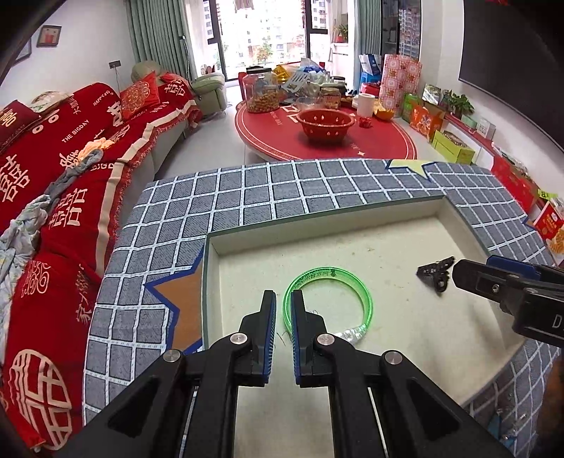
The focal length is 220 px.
which of the surface at (404, 254) and the surface at (234, 157) does the camera see from farther away
The surface at (234, 157)
Estimate depth: the surface at (150, 158). Give it in m.
1.017 m
Depth-wise, the surface at (431, 104) or the surface at (436, 204): which comes first?
The surface at (436, 204)
Could you estimate how far the surface at (378, 252) is from the camera in m?
0.212 m
How far are the surface at (404, 254) and the surface at (277, 221) from each other in m?
0.138 m
